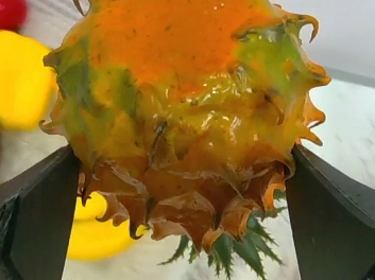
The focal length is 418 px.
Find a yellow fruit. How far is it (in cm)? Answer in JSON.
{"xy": [12, 75], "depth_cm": 37.5}
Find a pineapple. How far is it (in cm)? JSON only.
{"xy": [179, 92], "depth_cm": 11.4}
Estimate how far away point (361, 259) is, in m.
0.084
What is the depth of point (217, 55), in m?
0.119
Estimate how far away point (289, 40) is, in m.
0.127
